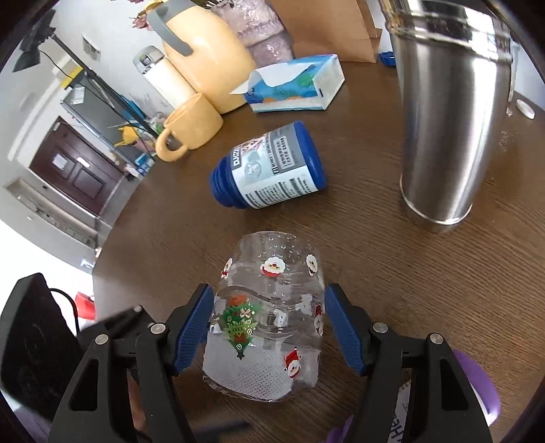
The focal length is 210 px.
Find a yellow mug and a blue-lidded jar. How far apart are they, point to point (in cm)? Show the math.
Yellow mug: at (196, 122), depth ≈ 31.5 cm
Blue-lidded jar: at (277, 166), depth ≈ 15.0 cm
Gap across the image ≈ 19.6 cm
Depth gap = 31.5 - 15.0 = 16.5 cm
Distance = sqrt(gap across the image^2 + depth gap^2) = sqrt(19.6^2 + 16.5^2) = 25.6 cm
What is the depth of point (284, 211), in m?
0.20
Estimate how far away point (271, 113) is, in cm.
29.5
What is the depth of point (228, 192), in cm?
17.4
